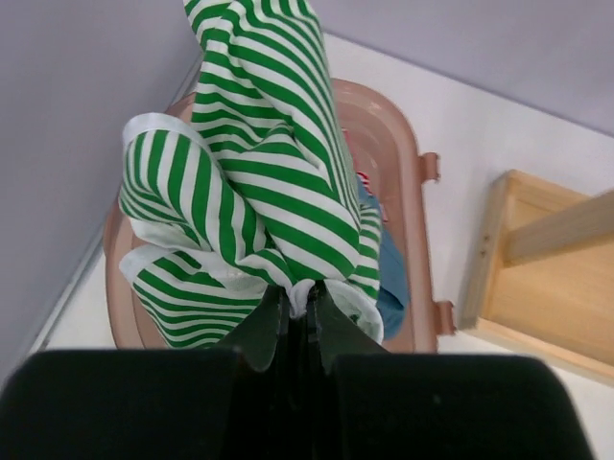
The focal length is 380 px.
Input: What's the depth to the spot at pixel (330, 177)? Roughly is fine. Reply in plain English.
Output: I'd estimate 15 centimetres.
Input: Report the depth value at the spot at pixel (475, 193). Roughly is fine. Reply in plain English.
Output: I'd estimate 57 centimetres.
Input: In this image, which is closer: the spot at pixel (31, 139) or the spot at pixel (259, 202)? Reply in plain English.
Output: The spot at pixel (259, 202), I think.
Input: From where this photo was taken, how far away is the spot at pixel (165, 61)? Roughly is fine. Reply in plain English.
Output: Roughly 55 centimetres.
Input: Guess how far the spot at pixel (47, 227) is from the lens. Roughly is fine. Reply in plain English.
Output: About 44 centimetres.
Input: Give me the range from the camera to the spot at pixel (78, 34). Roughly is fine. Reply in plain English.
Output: Approximately 38 centimetres.
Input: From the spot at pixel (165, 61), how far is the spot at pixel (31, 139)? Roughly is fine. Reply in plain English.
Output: Roughly 25 centimetres in a straight line.
